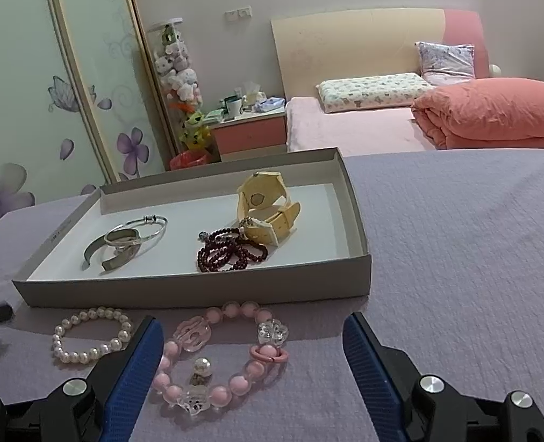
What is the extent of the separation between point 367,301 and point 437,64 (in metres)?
2.12

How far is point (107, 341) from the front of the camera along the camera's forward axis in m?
0.22

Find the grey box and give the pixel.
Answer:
[200,291]

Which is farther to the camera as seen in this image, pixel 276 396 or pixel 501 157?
pixel 501 157

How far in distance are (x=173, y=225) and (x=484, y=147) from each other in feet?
3.58

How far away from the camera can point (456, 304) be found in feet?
0.64

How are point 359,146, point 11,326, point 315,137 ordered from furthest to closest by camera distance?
point 315,137 → point 359,146 → point 11,326

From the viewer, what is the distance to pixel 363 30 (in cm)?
183.2

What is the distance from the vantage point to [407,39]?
1.82 metres

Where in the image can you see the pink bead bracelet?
[224,363]

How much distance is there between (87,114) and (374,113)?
1.44 m

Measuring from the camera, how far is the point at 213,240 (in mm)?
300

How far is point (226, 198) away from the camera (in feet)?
1.25

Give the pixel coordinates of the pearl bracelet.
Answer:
(91, 334)

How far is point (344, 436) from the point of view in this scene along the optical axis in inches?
5.44

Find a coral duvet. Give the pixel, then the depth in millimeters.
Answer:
(501, 115), 900 millimeters

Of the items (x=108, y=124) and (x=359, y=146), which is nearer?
(x=359, y=146)

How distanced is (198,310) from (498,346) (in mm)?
209

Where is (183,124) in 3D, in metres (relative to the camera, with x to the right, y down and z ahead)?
(-0.596, -0.665, 2.147)

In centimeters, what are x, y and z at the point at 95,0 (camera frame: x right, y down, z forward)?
(-99.2, -130.3, 140.8)

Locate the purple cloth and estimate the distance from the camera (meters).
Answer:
(495, 289), 0.195 meters

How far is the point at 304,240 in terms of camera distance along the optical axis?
0.29 meters
